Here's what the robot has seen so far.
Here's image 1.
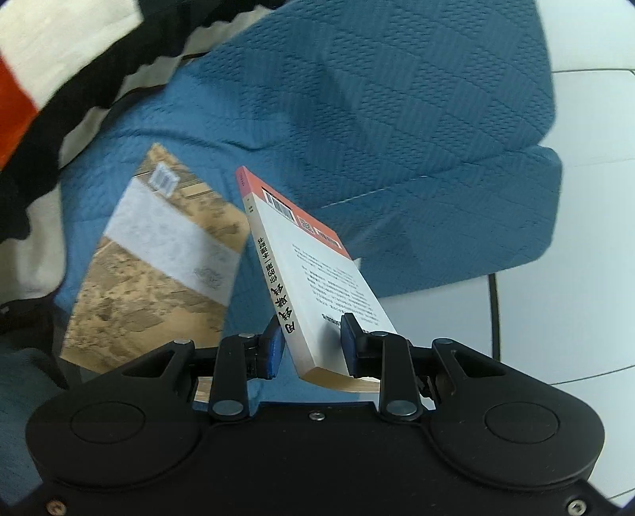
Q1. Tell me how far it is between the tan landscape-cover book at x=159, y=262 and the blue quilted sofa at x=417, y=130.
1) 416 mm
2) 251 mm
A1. 1

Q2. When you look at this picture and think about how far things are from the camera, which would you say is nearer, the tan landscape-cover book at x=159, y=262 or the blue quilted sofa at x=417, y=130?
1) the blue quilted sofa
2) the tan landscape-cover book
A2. 2

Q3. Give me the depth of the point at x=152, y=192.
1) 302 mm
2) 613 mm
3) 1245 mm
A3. 1

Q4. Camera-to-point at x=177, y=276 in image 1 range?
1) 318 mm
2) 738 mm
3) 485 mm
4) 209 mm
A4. 1

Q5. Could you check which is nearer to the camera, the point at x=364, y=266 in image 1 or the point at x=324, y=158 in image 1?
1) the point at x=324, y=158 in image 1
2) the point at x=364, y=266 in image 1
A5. 1

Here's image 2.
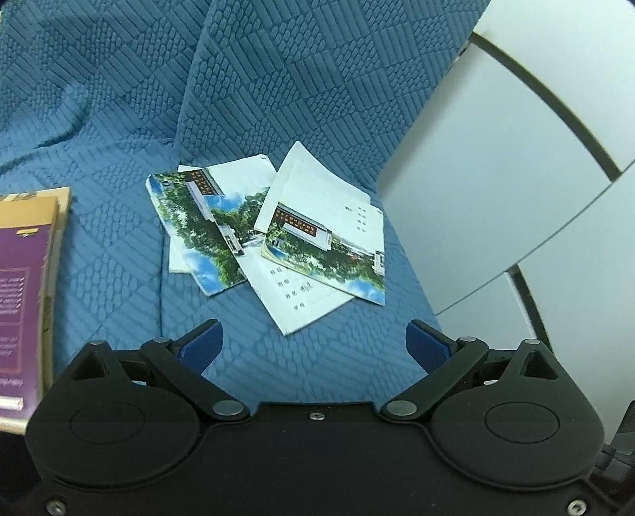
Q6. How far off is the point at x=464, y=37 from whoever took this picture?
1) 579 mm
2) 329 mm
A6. 2

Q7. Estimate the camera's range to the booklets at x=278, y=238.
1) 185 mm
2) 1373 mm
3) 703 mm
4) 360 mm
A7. 4

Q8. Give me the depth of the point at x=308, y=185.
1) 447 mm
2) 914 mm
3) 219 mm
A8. 1

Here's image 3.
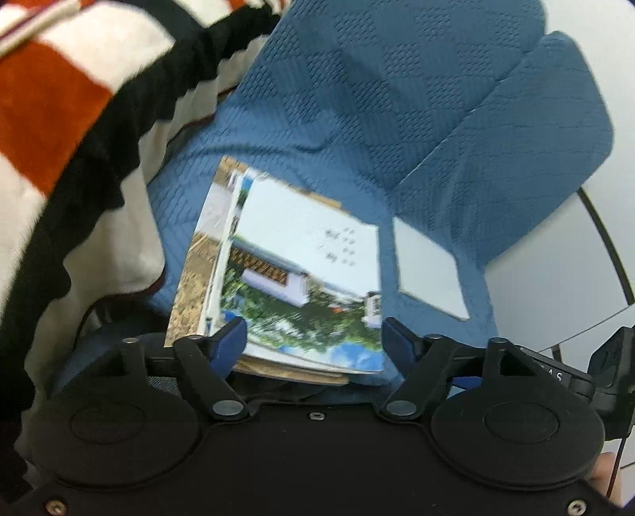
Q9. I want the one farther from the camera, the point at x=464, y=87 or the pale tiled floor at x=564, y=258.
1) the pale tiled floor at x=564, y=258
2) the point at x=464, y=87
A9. 1

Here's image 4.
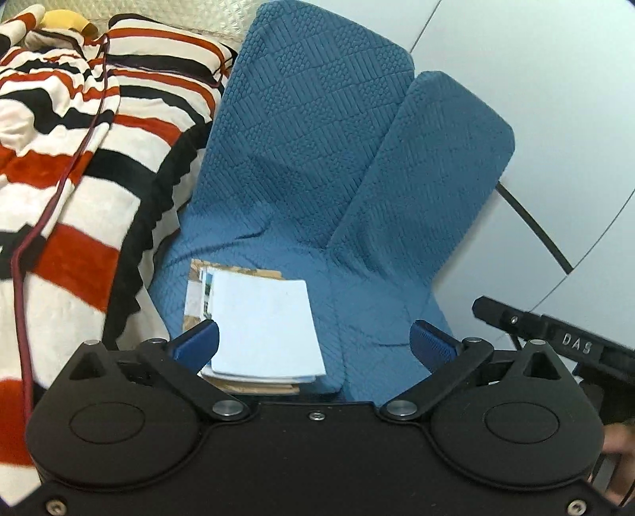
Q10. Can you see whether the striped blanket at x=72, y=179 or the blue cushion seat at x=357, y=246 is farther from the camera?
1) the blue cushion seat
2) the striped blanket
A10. 1

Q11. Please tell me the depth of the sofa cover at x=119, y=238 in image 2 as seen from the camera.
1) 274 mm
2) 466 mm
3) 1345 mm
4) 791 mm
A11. 1

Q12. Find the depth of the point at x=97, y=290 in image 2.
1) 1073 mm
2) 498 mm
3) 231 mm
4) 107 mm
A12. 3

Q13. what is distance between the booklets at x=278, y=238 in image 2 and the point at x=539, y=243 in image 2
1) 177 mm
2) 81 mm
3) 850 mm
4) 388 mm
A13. 4

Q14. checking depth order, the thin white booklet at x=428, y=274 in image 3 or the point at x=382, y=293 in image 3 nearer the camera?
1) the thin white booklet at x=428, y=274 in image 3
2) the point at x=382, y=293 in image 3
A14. 2

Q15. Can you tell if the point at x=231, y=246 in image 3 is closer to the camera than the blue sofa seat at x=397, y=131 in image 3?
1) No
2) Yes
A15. 2

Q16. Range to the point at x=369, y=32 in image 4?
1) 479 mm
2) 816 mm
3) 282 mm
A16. 1

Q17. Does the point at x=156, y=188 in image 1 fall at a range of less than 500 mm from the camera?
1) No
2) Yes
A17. 2

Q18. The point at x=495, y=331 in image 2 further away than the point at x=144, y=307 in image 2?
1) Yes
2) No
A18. 1

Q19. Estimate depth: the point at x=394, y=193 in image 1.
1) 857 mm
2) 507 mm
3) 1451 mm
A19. 2

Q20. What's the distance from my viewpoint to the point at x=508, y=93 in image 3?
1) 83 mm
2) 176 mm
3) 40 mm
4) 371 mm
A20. 4

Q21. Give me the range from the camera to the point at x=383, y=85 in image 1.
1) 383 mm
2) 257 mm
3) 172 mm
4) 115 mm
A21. 1

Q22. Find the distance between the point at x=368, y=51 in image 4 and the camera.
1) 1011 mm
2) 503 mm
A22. 2

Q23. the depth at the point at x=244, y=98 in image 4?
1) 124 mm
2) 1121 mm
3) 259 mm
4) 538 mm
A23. 4

